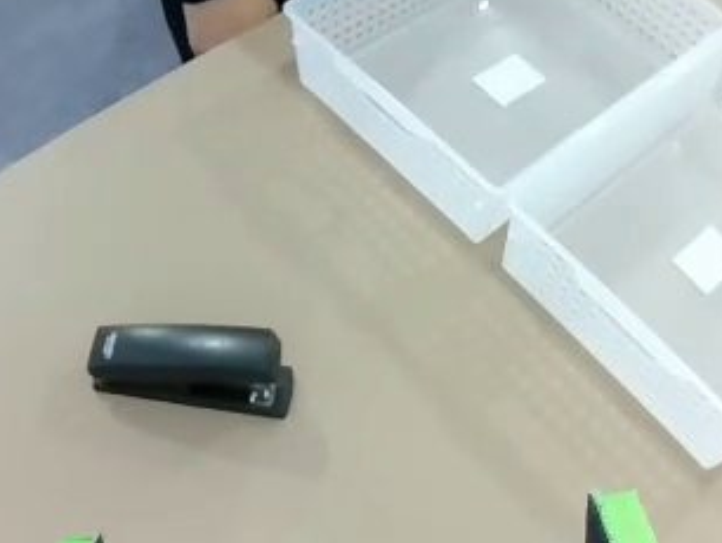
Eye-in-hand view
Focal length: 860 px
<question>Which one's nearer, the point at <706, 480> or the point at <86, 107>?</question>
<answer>the point at <706, 480></answer>
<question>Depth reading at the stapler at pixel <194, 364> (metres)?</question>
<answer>0.464 m</answer>
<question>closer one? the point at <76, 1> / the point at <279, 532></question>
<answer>the point at <279, 532></answer>
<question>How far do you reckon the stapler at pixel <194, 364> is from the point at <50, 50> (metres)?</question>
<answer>1.672 m</answer>
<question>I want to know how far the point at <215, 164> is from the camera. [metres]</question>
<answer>0.601 m</answer>
